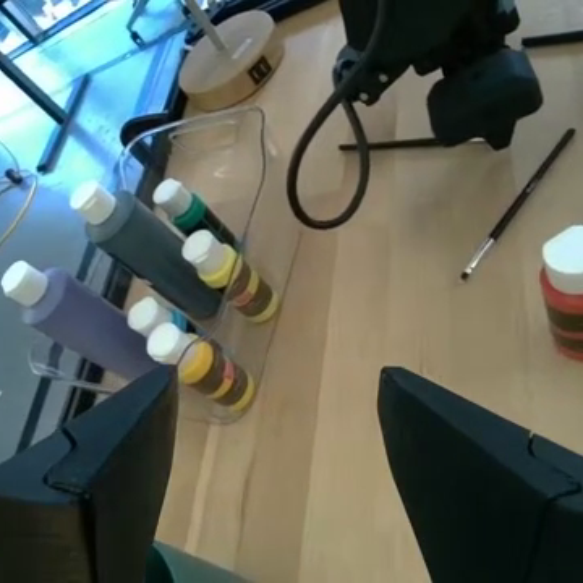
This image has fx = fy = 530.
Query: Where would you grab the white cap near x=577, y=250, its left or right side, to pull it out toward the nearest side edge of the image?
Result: right
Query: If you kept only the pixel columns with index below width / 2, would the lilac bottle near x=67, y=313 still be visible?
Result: yes
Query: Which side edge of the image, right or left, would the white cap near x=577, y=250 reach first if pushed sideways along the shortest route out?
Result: right
